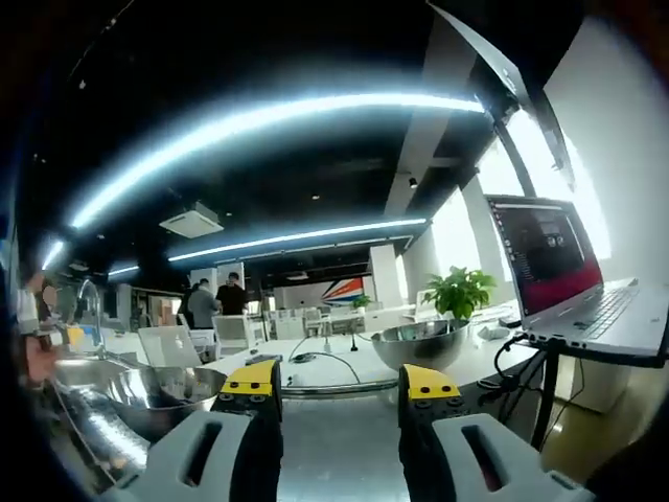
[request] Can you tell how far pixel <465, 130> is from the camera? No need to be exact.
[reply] 2.4 meters
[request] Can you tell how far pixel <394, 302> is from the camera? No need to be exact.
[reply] 5.6 meters
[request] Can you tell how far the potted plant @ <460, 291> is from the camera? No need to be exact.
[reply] 0.9 meters
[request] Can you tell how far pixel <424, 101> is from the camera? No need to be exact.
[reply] 1.6 meters
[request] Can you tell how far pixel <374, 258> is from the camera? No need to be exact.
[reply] 6.0 meters
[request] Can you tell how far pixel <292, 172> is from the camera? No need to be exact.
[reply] 3.0 meters
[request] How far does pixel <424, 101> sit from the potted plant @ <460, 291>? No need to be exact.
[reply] 1.8 meters
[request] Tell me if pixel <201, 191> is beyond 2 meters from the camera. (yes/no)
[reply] yes
